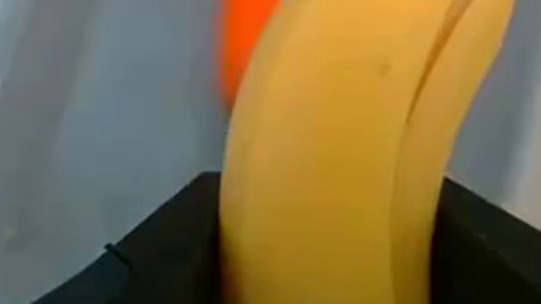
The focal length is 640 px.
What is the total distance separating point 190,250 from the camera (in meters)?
0.074

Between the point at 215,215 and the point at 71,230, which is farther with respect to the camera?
the point at 71,230

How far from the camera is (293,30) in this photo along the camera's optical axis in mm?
83

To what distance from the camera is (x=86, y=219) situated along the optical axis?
0.730 ft

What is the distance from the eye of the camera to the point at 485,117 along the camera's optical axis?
0.760 ft

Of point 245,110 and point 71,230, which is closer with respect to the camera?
point 245,110

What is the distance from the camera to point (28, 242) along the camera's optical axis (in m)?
0.216

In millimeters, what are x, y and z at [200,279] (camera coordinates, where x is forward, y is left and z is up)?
(76, 8, -15)

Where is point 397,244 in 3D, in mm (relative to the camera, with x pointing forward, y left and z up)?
(82, -16, -12)

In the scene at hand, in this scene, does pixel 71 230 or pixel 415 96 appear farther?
pixel 71 230

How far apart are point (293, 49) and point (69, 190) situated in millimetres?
161

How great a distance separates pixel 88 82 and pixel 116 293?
0.172 metres

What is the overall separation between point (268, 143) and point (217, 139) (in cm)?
14.5

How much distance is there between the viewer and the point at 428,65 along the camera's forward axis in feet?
0.272

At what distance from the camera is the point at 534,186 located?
23.3 centimetres

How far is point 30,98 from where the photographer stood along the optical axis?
194 mm

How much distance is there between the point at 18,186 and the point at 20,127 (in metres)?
0.022

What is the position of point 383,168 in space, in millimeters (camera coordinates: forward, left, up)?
(81, -14, -2)

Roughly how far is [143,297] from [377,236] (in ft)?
0.103

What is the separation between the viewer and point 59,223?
0.221 meters

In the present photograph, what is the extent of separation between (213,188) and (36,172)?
0.448 ft
